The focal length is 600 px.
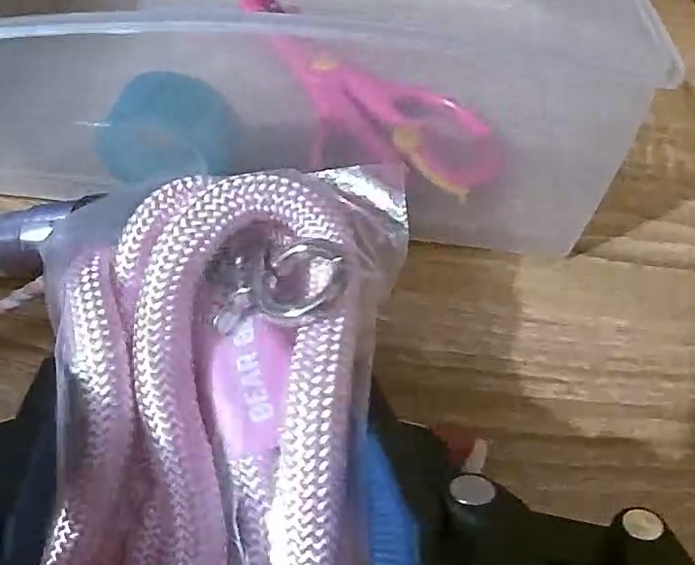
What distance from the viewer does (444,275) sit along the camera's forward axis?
17.4 centimetres

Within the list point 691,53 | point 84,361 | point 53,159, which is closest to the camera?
point 84,361

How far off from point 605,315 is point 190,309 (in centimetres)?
12.0

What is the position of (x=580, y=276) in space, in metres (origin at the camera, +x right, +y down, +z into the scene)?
(0.072, -0.001, 0.174)

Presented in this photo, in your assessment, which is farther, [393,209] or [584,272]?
[584,272]

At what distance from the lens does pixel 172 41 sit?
120mm

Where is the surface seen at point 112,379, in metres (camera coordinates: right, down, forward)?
(-0.043, 0.019, 0.104)

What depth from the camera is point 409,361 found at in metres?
0.16

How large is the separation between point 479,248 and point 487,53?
0.238 feet

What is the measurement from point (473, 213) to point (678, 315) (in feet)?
0.25

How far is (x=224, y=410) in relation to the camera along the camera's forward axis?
111 mm

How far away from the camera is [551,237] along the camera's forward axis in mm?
170

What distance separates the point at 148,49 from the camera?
0.403 feet

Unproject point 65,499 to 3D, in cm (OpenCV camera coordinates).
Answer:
(-4.6, 3.9, 9.0)

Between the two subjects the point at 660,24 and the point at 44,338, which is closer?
the point at 660,24

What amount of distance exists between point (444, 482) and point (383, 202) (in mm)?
69

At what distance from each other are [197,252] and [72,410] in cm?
4.0

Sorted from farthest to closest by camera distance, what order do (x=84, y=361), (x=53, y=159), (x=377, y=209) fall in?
1. (x=53, y=159)
2. (x=377, y=209)
3. (x=84, y=361)

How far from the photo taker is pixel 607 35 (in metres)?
0.15

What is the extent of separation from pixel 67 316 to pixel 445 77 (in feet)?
0.31

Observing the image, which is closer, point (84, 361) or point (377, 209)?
point (84, 361)

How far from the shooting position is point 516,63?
0.387ft

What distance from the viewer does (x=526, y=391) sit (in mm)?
154
